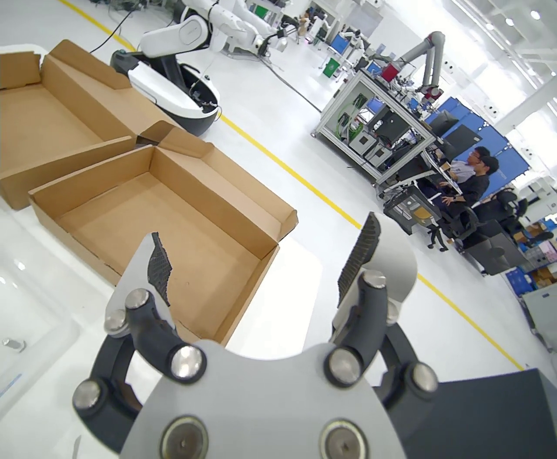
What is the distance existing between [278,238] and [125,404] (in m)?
0.385

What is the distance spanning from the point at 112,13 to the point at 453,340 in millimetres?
5255

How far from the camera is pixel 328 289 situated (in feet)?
5.011

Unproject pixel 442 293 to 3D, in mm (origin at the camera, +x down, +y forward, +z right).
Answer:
(822, 2296, 2039)

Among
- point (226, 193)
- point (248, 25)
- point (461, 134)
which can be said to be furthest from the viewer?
point (461, 134)

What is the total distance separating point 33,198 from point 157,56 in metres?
1.556

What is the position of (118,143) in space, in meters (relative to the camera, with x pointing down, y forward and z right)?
(-0.144, 0.372, -0.271)

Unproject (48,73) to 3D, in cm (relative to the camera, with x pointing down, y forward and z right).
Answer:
(-32.6, 40.8, -47.4)

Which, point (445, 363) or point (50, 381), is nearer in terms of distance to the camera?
point (50, 381)

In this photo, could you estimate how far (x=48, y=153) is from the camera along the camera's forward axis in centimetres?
35.4

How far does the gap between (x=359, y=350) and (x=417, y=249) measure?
10.371ft

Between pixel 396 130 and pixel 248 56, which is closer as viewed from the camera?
pixel 396 130

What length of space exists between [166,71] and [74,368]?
175.8 cm

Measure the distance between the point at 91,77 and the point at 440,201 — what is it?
11.593 feet

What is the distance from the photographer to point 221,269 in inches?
15.64

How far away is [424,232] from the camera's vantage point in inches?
116.74

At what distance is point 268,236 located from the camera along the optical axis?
413 mm

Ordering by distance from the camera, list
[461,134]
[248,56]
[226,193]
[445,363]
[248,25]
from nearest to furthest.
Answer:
1. [226,193]
2. [248,25]
3. [445,363]
4. [461,134]
5. [248,56]

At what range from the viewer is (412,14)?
4124 mm

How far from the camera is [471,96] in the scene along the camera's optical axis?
15.310 feet

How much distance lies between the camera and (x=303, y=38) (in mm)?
5365

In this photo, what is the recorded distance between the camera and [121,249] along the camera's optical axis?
33.3 centimetres

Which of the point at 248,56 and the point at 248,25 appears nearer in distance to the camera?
the point at 248,25
